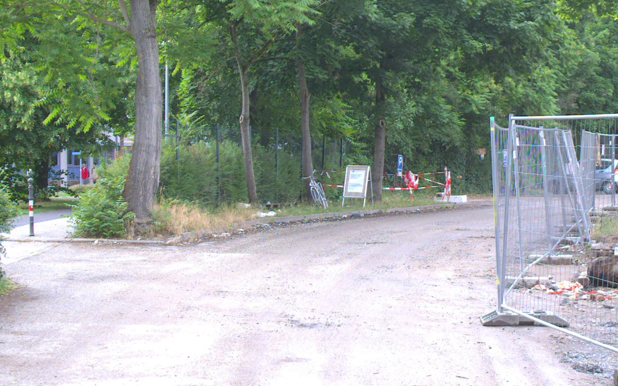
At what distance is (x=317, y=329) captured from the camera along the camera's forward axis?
12395 millimetres

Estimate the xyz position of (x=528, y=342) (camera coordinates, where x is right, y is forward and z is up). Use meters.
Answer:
(1.90, 11.78, -1.29)

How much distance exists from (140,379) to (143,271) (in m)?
8.47

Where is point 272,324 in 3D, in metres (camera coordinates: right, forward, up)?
(-0.34, 12.78, -1.23)

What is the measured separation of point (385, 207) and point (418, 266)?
15187mm

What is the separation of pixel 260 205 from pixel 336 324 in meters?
15.9

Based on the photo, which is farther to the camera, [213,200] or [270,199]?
[270,199]

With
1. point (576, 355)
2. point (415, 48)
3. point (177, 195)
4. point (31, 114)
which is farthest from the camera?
point (31, 114)

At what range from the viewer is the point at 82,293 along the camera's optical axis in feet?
49.4

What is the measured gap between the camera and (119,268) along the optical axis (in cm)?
1853

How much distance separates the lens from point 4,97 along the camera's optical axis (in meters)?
38.3

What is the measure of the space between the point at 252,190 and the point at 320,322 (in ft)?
62.0

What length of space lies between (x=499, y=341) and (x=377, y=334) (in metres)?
1.08

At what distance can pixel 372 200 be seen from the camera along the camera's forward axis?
36326mm

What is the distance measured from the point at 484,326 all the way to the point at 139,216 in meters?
11.9

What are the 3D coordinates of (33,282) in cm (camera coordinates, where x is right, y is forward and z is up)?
(-327, 1603, -105)

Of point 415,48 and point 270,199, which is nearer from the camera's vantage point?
point 270,199

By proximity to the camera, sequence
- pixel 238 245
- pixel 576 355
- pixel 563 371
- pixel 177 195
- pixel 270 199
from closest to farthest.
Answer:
pixel 563 371 → pixel 576 355 → pixel 238 245 → pixel 177 195 → pixel 270 199

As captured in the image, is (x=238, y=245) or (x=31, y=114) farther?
(x=31, y=114)

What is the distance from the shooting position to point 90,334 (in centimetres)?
1175

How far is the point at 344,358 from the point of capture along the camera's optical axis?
1070 cm

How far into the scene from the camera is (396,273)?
18289mm

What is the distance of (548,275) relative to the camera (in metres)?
16.6
